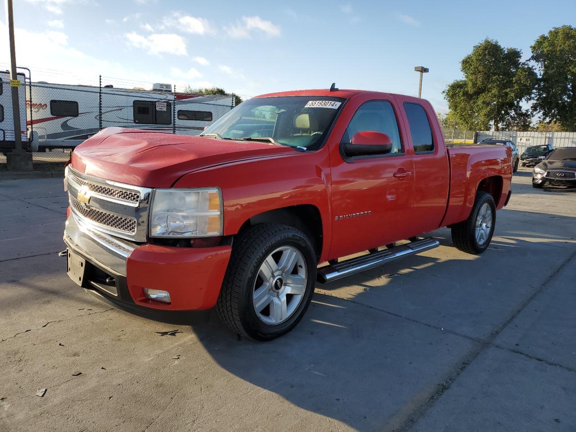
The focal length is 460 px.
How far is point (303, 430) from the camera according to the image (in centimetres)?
240

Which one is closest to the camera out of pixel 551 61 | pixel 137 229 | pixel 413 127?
pixel 137 229

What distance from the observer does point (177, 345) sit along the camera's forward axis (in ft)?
10.6

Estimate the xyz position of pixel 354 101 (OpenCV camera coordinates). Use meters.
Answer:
(0.59, -1.02, 4.08)

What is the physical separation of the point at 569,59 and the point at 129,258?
154 ft

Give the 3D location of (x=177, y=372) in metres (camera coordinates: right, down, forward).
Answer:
(-0.70, 0.99, 2.90)

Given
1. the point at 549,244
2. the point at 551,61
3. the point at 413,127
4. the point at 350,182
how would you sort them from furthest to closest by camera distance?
the point at 551,61
the point at 549,244
the point at 413,127
the point at 350,182

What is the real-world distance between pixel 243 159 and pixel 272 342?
1.34 meters

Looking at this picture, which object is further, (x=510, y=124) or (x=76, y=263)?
(x=510, y=124)

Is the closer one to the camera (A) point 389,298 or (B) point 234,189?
(B) point 234,189

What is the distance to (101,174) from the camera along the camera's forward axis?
3.09 metres

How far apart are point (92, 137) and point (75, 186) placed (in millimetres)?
719

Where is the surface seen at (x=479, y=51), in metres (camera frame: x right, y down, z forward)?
(16.54, -14.24, 39.59)

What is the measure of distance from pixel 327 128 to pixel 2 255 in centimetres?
388

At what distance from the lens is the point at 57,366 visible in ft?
9.55

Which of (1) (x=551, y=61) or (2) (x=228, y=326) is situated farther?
(1) (x=551, y=61)

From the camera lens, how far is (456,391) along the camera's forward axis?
280 cm

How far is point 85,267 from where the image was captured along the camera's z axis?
3.11 metres

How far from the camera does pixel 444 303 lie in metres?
4.27

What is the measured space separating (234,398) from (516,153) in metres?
23.5

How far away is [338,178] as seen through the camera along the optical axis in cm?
368

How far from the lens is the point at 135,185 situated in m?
2.84

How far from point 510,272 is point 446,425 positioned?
3303 millimetres
